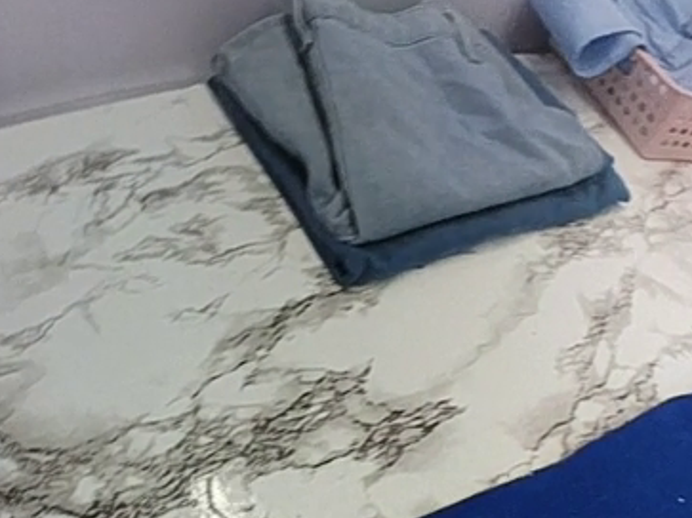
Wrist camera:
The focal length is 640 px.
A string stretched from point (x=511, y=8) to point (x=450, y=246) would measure 0.339 metres.
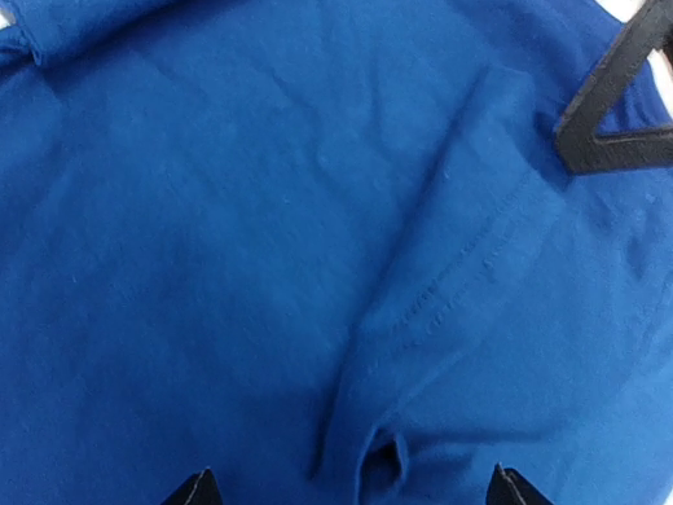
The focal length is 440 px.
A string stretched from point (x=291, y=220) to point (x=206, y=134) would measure 0.039 metres.
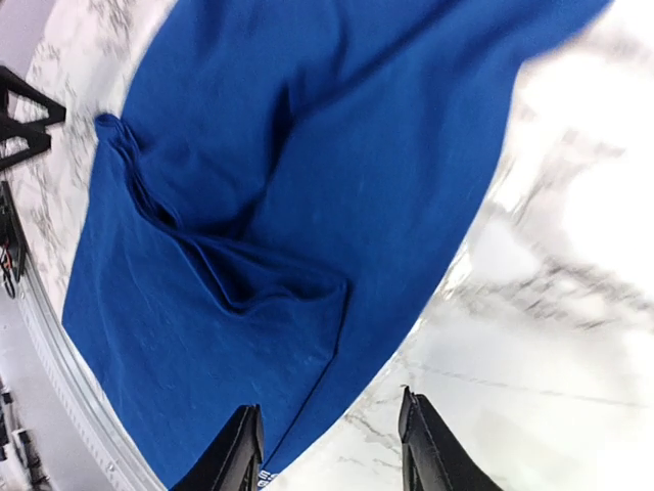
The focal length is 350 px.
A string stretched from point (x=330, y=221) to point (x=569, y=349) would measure 0.108 metres.
